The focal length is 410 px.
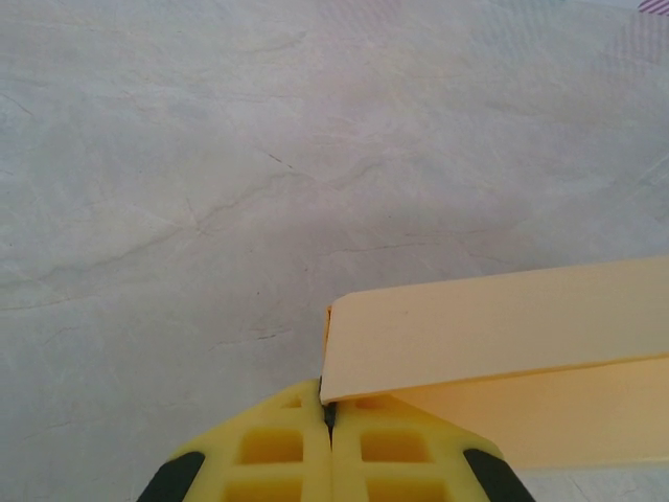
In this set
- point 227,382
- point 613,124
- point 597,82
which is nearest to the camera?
point 227,382

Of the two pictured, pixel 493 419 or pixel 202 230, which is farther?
pixel 202 230

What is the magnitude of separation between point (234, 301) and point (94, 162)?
0.391 feet

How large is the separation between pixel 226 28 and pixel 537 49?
28.0 centimetres

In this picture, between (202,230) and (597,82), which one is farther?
(597,82)

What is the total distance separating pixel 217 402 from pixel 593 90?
39.3 centimetres

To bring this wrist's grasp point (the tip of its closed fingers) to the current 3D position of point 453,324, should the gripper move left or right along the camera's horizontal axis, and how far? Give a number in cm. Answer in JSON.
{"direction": "right", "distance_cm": 2.7}

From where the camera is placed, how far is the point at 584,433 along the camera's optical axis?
0.492 feet

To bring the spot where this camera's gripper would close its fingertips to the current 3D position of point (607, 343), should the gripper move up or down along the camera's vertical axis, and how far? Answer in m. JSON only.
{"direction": "up", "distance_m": 0.018}

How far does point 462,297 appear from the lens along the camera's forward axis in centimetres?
9.8

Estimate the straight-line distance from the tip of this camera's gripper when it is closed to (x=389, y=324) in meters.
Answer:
0.023

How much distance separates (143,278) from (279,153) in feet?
0.369

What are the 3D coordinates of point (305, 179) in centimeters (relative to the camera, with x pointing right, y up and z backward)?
(-1.4, 4.5, -25.3)

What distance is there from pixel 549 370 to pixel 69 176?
0.811 ft

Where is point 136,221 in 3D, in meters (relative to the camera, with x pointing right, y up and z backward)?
(-0.103, 0.017, -0.219)

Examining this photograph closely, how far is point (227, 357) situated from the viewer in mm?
191

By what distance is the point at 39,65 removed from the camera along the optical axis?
0.264m

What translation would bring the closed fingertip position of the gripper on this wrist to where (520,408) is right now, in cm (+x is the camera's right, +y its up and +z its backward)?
(6.7, -2.0, -5.2)

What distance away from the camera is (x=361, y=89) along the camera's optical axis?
30.5 centimetres

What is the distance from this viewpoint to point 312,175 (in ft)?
0.837

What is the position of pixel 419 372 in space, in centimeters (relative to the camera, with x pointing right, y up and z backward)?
(1.8, -2.3, -7.9)

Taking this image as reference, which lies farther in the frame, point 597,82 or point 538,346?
point 597,82

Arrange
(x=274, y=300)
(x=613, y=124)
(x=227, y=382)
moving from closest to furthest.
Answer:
(x=227, y=382)
(x=274, y=300)
(x=613, y=124)

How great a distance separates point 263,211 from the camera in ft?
0.774

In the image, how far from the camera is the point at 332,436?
0.219 ft

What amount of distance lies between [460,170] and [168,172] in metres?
0.188

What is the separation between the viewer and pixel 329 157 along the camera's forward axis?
266 mm
